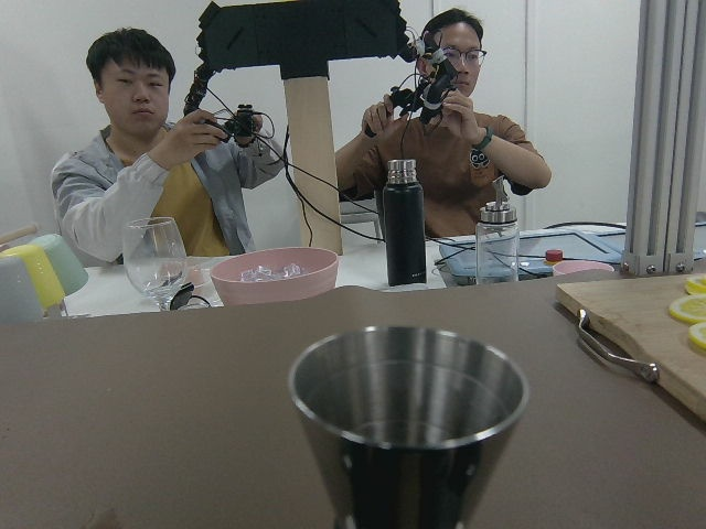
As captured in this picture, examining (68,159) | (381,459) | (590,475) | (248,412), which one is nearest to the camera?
(381,459)

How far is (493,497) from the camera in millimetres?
265

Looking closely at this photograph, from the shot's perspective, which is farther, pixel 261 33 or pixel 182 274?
pixel 261 33

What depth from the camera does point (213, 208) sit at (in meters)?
1.465

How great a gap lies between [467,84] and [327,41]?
0.568 meters

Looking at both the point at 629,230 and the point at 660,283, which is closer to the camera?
the point at 660,283

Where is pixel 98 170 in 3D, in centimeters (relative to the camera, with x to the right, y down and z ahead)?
(-62.8, -24.0, 126.4)

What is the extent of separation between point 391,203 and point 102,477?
0.664 meters

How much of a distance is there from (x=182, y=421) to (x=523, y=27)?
8.079 feet

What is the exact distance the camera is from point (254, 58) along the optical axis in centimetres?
107.9

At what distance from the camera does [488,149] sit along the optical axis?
4.558 feet

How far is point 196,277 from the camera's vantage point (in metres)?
0.934

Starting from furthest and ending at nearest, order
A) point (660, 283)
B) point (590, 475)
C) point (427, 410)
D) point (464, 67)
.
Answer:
1. point (464, 67)
2. point (660, 283)
3. point (590, 475)
4. point (427, 410)

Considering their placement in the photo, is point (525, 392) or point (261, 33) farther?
point (261, 33)

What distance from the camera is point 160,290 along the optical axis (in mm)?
650

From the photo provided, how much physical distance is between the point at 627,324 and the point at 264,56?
0.920 meters

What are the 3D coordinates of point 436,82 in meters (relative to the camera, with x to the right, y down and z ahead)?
(0.192, -0.431, 1.193)

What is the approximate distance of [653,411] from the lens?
326 mm

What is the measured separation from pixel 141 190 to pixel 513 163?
95.2cm

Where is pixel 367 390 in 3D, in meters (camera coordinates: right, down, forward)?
(0.006, 0.052, 0.215)

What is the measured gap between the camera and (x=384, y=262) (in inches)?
43.38

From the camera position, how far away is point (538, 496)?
0.263 metres

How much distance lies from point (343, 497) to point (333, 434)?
0.028 meters
